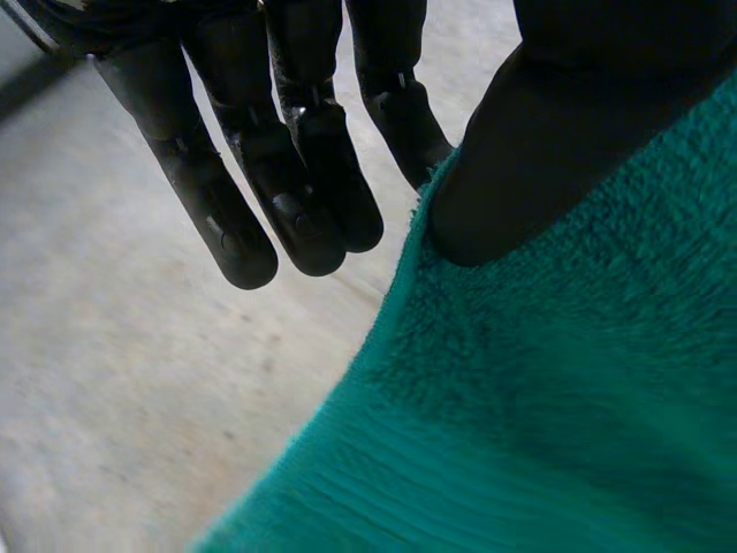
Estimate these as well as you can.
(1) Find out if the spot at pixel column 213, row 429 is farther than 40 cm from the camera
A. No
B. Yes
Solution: B
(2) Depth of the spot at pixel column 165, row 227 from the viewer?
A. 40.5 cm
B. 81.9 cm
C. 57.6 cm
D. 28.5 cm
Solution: B
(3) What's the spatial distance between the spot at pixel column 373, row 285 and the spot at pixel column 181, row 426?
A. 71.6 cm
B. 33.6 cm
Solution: B
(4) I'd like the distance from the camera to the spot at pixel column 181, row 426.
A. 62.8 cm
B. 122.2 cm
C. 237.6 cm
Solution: A
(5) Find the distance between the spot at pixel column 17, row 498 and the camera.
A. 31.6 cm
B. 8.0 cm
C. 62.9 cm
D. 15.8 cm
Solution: C
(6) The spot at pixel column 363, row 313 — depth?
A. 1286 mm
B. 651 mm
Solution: B
